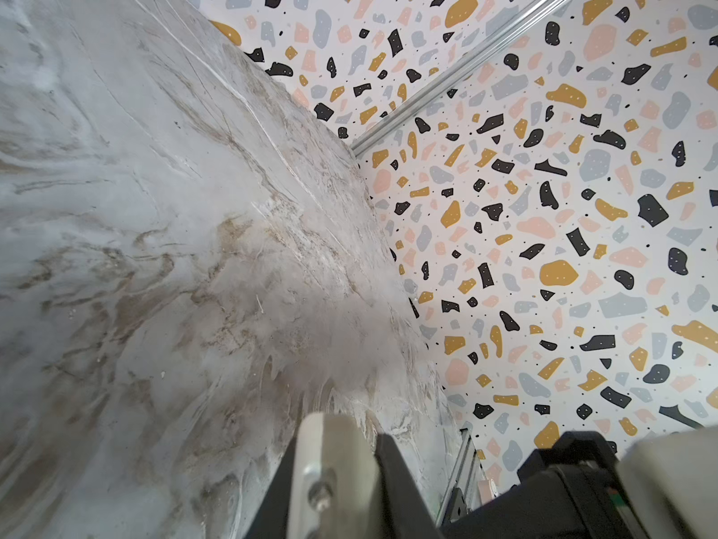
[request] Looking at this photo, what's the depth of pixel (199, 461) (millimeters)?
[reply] 182 millimeters
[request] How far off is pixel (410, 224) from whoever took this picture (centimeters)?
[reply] 80.2 centimeters
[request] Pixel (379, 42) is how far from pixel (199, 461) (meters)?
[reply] 0.704 meters
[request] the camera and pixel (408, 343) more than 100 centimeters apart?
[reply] no
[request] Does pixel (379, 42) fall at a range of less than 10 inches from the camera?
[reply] no
